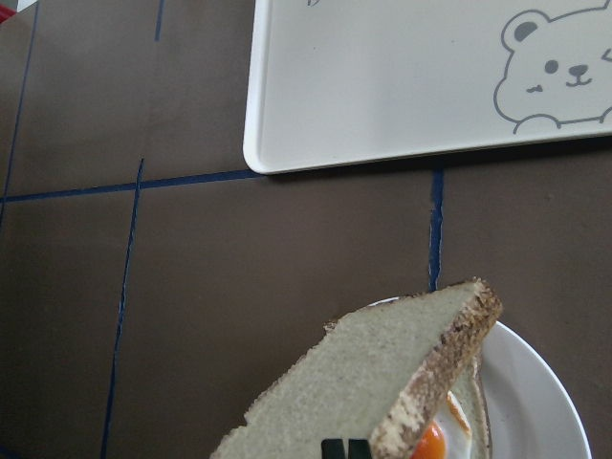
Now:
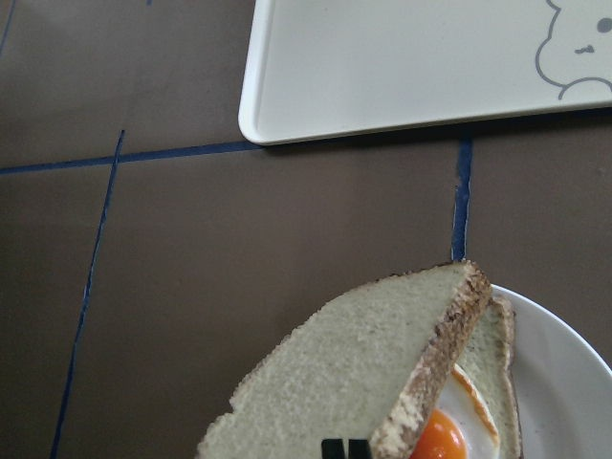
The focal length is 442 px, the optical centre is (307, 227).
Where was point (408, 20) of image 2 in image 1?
[386, 59]
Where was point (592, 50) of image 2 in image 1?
[541, 89]
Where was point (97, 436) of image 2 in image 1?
[140, 431]
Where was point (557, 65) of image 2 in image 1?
[511, 103]
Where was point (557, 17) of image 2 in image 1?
[512, 59]
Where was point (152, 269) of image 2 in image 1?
[177, 285]
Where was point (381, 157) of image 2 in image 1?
[367, 184]
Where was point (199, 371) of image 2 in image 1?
[223, 373]
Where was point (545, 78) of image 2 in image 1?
[502, 115]
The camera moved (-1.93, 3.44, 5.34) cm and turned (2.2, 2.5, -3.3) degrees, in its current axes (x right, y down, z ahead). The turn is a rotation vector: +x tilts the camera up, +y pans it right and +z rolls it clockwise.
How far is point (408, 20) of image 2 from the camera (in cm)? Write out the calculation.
Same point in image 1: (386, 59)
Lens distortion: small
Without the rotation = (386, 59) rotated by (-2.2, -2.5, 3.3) degrees = (374, 83)
Parallax in y = 83 - 20 = 63 px
Pixels from centre = 83 - 227 = -144 px
Depth = (focal length × move down - pixels from centre × move ahead) / parallax = (442 × 3.44 - (-144) × 5.34) / 63 = (1520.48 - (-768.96)) / 63 = 2289.44 / 63 = 36.3 cm
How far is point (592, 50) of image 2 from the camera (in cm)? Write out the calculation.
Same point in image 1: (541, 89)
Lens distortion: small
Without the rotation = (541, 89) rotated by (-2.2, -2.5, 3.3) degrees = (521, 123)
Parallax in y = 123 - 50 = 73 px
Pixels from centre = 123 - 227 = -104 px
Depth = (focal length × move down - pixels from centre × move ahead) / parallax = (442 × 3.44 - (-104) × 5.34) / 73 = (1520.48 - (-555.36)) / 73 = 2075.84 / 73 = 28.4 cm
